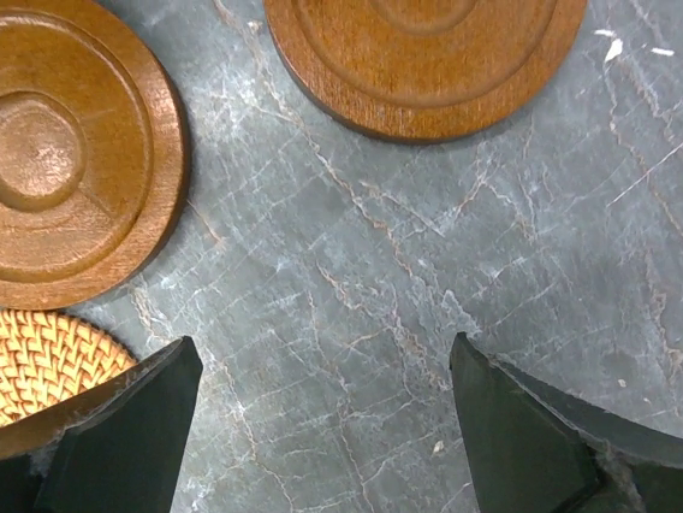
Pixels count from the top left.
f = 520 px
How far away from the fingertips is the wooden coaster at (25, 133)? Roughly is fine.

5 inches.

What is the distance between the camera and the woven coaster at (15, 360)? Roughly is fine.

7 inches.

Checking alignment with the woven coaster at (15, 360): does the arm go left or right?

Left.

